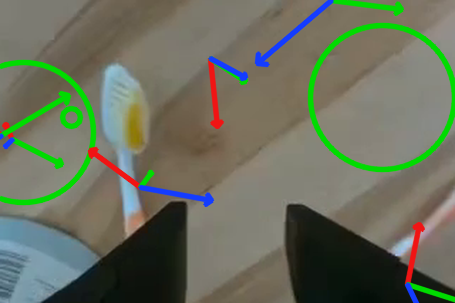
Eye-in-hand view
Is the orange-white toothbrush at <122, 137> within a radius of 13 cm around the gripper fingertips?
yep
